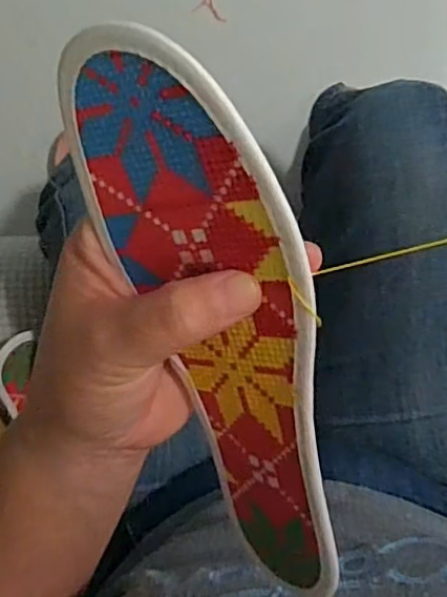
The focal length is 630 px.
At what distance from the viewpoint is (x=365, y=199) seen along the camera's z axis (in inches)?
16.86

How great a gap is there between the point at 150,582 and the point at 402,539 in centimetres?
12.1

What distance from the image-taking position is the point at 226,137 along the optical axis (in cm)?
17.1

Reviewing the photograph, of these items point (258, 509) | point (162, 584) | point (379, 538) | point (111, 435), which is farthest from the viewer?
point (379, 538)

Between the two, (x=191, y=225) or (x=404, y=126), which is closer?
(x=191, y=225)

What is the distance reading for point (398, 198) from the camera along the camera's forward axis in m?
0.416

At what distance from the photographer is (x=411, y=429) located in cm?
45.0

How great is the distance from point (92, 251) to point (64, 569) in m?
0.159

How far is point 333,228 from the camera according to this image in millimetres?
456

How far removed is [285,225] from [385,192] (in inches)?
10.28

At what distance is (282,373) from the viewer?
210 millimetres

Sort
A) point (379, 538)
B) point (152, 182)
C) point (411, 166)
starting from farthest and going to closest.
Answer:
point (411, 166) → point (379, 538) → point (152, 182)

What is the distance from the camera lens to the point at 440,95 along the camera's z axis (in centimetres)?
42.2

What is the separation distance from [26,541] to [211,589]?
83 millimetres

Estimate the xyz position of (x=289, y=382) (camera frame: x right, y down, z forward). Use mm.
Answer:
(22, 28, 209)

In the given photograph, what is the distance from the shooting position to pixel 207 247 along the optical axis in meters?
0.199

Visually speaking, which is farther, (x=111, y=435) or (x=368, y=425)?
(x=368, y=425)

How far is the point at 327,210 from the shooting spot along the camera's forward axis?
461 millimetres

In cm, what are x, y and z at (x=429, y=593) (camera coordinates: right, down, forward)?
(8.4, 12.0, 25.8)

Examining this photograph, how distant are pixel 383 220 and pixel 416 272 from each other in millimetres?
41

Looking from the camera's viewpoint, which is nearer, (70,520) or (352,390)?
(70,520)

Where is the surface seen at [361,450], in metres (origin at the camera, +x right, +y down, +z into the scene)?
(0.097, 0.107, 0.447)

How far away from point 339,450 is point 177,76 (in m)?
0.335
